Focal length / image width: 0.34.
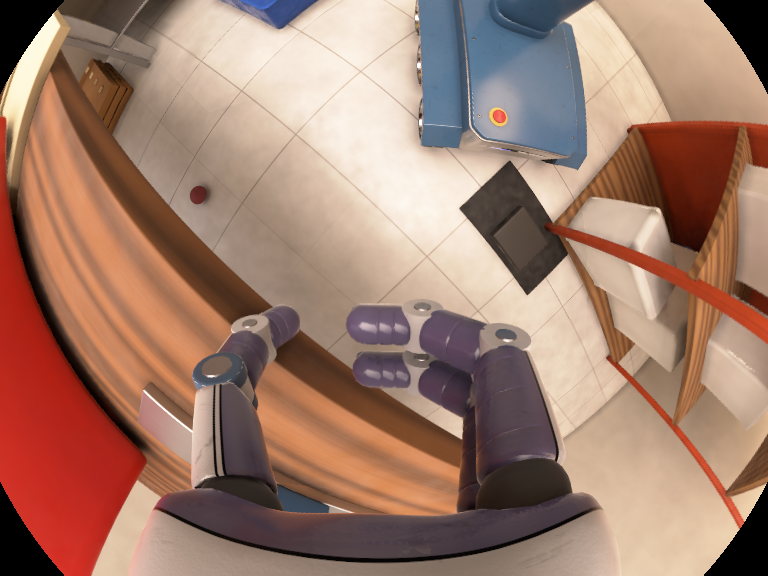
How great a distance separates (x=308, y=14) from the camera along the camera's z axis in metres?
0.518

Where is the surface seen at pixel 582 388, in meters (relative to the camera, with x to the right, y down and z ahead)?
(1.197, 0.606, 1.159)

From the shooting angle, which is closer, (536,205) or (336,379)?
(336,379)

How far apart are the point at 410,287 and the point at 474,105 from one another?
615 mm

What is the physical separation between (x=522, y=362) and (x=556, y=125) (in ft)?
2.335

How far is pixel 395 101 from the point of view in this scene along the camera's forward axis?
0.672 metres

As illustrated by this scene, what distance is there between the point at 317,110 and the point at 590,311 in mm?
1409

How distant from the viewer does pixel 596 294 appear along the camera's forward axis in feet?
2.768

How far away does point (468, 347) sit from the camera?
0.255 ft

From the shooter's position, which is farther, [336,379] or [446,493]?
[446,493]

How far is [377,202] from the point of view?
2.609 feet

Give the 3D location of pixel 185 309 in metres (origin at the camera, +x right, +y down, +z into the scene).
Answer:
(-0.106, 0.012, 0.110)

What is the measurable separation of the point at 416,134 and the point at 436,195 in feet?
0.690

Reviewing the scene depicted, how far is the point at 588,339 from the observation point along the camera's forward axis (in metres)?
1.023

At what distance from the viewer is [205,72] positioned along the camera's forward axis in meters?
0.570

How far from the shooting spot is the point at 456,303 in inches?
36.58

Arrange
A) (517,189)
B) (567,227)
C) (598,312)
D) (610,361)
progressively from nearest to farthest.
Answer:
(567,227)
(517,189)
(598,312)
(610,361)

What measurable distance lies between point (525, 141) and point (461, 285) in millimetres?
542

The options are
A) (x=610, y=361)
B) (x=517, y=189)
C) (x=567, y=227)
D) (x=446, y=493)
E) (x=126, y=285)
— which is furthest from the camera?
(x=610, y=361)

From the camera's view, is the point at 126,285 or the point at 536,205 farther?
the point at 536,205

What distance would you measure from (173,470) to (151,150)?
1.169 meters

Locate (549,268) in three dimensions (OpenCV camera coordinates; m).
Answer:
(0.650, -0.077, 0.874)

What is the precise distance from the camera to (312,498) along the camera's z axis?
6.51 inches
